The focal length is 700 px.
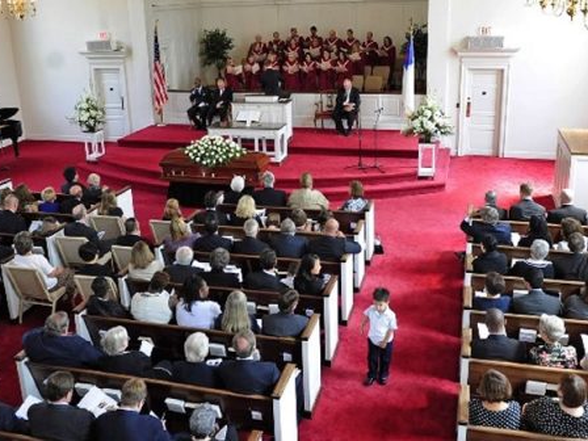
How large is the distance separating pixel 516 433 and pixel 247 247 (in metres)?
4.49

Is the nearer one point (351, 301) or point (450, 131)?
point (351, 301)

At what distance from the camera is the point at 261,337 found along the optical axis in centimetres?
671

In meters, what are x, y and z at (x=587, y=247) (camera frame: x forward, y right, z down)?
(8.93, 3.72, 0.34)

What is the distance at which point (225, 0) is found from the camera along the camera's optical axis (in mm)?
20516

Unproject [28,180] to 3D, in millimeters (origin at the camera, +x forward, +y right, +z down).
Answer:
(15922, -6012, -905)

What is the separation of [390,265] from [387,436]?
13.9 ft

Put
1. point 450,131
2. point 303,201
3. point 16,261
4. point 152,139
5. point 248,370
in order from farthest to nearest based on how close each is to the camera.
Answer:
point 152,139, point 450,131, point 303,201, point 16,261, point 248,370

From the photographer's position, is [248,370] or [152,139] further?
[152,139]

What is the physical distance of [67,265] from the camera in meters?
9.82

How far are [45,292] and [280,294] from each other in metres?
3.21

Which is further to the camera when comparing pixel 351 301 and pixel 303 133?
pixel 303 133

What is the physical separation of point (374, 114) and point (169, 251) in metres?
9.71

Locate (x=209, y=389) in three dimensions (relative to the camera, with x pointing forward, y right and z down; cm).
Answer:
(571, -69, 137)

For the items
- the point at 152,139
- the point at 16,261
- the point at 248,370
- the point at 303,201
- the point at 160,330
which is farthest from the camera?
the point at 152,139

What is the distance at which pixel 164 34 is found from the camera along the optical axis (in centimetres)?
1895

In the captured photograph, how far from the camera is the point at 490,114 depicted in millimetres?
16578

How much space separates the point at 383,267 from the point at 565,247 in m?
2.78

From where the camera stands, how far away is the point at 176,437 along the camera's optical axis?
17.9ft

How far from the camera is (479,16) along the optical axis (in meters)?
15.9

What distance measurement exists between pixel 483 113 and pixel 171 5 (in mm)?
8855

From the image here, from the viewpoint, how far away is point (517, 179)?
14976 millimetres

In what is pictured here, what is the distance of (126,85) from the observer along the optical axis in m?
18.6
